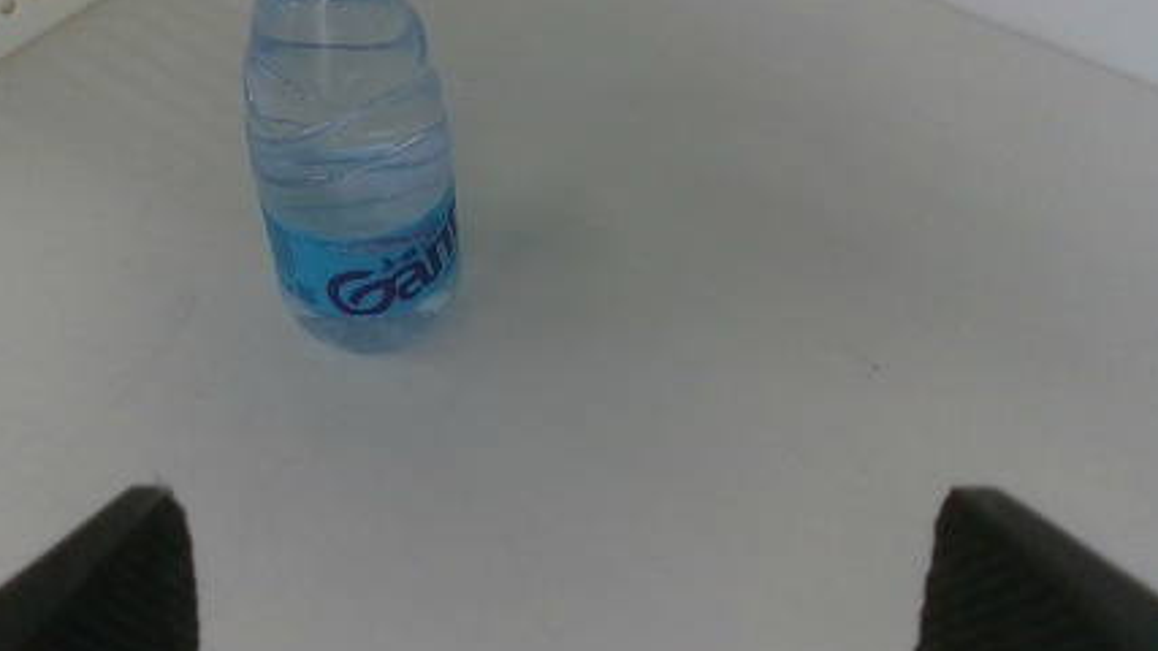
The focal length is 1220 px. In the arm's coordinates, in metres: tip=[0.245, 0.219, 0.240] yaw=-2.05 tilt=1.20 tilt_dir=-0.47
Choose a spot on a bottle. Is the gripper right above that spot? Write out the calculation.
Bottle: at (351, 136)
Spot straight below the gripper: below the image
Gap right in the image ~ -0.055 m
Gap up in the image ~ 0.218 m
Image right, in the arm's axes = (cos(yaw), sin(yaw)) = (cos(-2.05), sin(-2.05)) = (-0.461, -0.887)
Image up, in the arm's axes = (-sin(yaw), cos(yaw)) = (0.887, -0.461)
Move = gap right * image right + gap up * image up = -0.055 * (-0.461, -0.887) + 0.218 * (0.887, -0.461) = (0.219, -0.052) m
New position = tip + move = (0.245, 0.219) + (0.219, -0.052) = (0.464, 0.167) m
Length of the move = sqrt(0.219**2 + (-0.052)**2) = 0.225 m
Lined up (within 0.02 m)? 0.225 >= 0.02, so no
